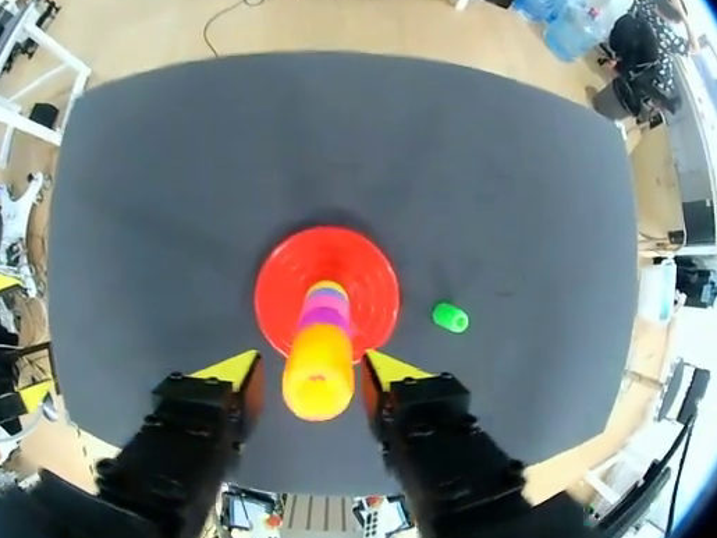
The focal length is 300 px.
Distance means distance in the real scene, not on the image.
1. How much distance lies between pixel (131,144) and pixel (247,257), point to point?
Approx. 26.6 cm
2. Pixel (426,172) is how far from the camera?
Approx. 35.9 cm
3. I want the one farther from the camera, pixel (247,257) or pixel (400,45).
Pixel (400,45)
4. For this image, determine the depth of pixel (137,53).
Approx. 92.5 cm
